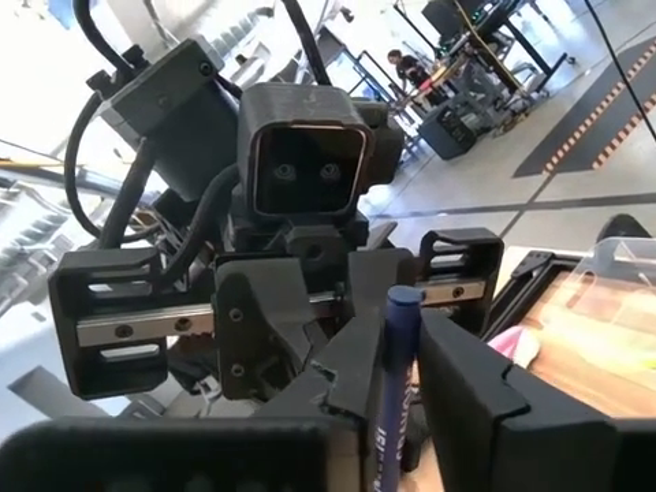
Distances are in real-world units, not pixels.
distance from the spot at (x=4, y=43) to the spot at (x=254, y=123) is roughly 3873 mm
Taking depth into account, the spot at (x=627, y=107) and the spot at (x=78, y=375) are 3350 mm apart.
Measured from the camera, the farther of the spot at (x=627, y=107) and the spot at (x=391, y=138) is the spot at (x=627, y=107).
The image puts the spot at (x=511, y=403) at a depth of 60 mm.
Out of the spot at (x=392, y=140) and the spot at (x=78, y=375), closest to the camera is the spot at (x=78, y=375).
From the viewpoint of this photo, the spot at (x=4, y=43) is 3115 mm away.
